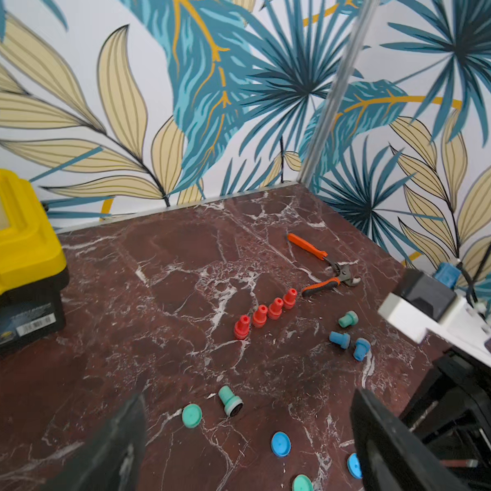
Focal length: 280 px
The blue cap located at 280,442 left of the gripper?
no
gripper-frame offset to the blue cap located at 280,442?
right: 1.7 in, down: 12.5 in, forward: 6.4 in
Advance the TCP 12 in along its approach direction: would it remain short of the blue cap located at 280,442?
no
